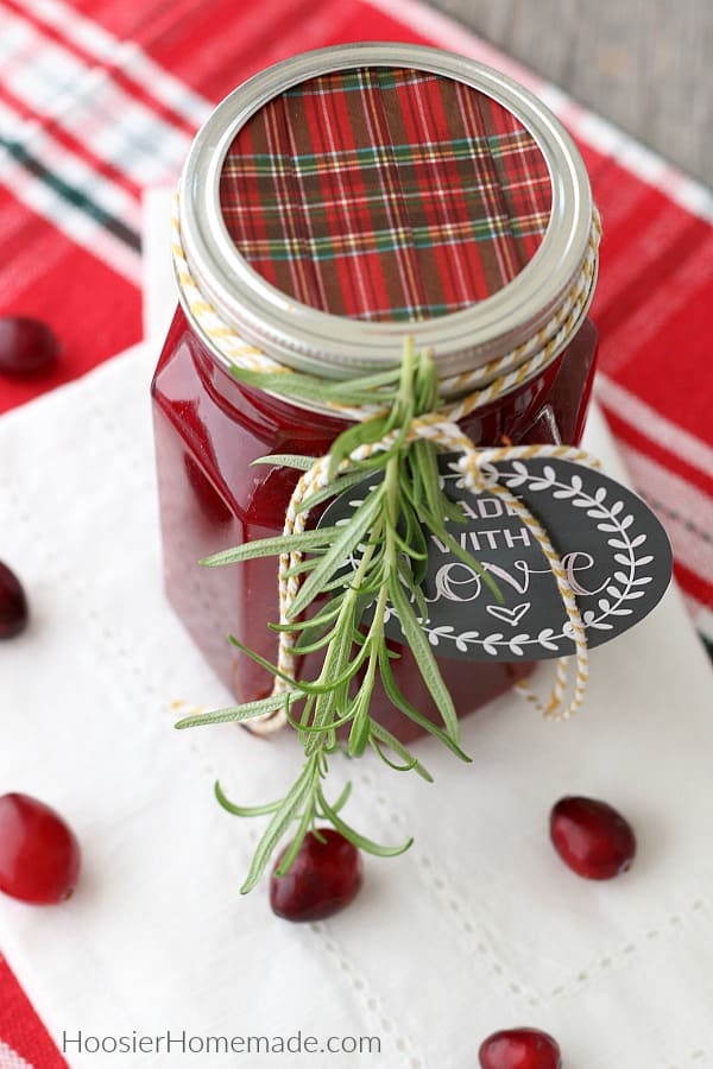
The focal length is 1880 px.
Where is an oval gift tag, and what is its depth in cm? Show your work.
Location: (522, 570)
Opposite edges: (351, 565), (669, 549)
Span in the image = sqrt((669 - 351)**2 + (565 - 549)**2) = 318 px
True span ~ 5.7 cm
Distance from the camera = focal length * true span / span in the image = 1880 * 5.7 / 318 = 33.7 cm
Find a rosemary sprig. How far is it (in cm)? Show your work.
Location: (352, 595)
Opposite edges: (285, 871), (409, 339)
Span in the image = sqrt((409 - 285)**2 + (871 - 339)**2) = 546 px
True span ~ 9.4 cm
Distance from the camera = focal length * true span / span in the image = 1880 * 9.4 / 546 = 32.4 cm
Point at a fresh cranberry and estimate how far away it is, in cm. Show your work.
Location: (317, 878)
Opposite edges: (278, 916), (352, 845)
Span in the image = sqrt((352 - 278)**2 + (916 - 845)**2) = 103 px
True span ~ 2.0 cm
Distance from the camera = focal length * true span / span in the image = 1880 * 2.0 / 103 = 36.5 cm
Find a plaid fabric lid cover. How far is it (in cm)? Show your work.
Location: (386, 195)
Opposite edges: (220, 185), (550, 202)
Span in the image = sqrt((550 - 220)**2 + (202 - 185)**2) = 330 px
True span ~ 5.7 cm
Distance from the camera = focal length * true span / span in the image = 1880 * 5.7 / 330 = 32.5 cm
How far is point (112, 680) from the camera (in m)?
0.406
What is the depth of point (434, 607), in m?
0.343
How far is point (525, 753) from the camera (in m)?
0.400
